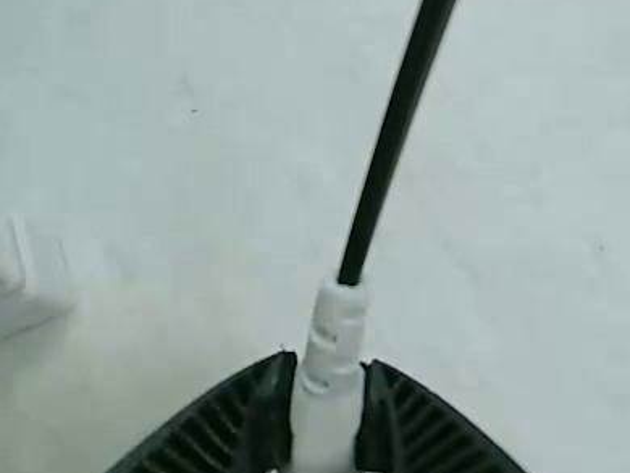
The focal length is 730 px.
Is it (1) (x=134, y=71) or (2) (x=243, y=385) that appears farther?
(1) (x=134, y=71)

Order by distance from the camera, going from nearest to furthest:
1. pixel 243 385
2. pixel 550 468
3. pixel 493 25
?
pixel 243 385
pixel 550 468
pixel 493 25

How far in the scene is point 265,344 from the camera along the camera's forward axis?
0.203 metres

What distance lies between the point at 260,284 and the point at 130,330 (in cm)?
4.1

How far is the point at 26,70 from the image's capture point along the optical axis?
0.245 metres

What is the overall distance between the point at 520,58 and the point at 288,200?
75mm

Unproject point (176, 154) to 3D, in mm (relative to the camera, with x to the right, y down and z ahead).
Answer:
(-41, -25, 224)

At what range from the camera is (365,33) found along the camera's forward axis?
0.217m

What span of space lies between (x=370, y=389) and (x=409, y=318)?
0.073 meters

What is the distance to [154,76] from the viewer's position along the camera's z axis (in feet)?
0.762

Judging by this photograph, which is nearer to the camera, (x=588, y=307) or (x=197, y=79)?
(x=588, y=307)

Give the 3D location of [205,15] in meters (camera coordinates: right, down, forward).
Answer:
(-0.033, -0.068, 0.232)

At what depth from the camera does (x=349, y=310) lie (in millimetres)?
119

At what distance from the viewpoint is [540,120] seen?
198 mm

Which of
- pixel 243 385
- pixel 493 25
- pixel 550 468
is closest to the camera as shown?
pixel 243 385

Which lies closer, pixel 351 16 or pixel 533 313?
pixel 533 313

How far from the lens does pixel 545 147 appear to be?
0.643 ft

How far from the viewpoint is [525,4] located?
0.679ft

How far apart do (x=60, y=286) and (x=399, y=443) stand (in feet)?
0.453

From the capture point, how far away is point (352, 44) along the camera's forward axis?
8.56 inches

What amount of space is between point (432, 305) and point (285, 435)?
0.264 ft

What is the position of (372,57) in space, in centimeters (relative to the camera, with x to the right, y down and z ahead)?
(1.7, -5.2, 21.5)

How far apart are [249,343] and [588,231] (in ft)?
0.314
